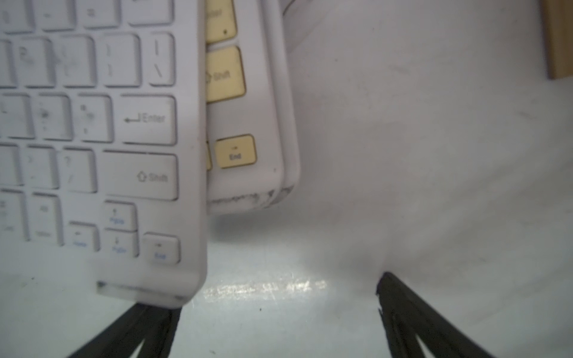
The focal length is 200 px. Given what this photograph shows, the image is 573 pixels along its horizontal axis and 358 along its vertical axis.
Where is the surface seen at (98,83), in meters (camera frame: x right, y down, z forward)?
(-0.064, -0.029, 0.070)

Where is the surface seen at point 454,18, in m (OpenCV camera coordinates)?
(0.076, -0.062, 0.086)

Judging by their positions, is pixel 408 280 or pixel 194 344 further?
pixel 194 344

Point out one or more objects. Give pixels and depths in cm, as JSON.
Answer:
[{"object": "yellow keypad", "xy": [230, 74], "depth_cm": 6.6}]

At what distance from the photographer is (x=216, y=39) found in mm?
66

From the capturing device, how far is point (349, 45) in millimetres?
93

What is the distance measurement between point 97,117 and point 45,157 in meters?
0.03

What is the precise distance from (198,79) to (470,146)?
117 millimetres

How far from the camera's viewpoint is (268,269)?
0.369 feet

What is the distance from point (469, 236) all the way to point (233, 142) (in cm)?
11.6

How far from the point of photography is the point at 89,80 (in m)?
0.07

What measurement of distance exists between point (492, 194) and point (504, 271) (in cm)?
3.5

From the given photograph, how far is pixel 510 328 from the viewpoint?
9.7 centimetres

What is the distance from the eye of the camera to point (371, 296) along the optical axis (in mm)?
106

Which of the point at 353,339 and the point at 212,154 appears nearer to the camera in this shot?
the point at 212,154

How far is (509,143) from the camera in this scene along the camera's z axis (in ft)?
0.29

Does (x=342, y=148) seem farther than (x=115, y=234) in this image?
Yes

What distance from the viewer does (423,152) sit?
0.09 m
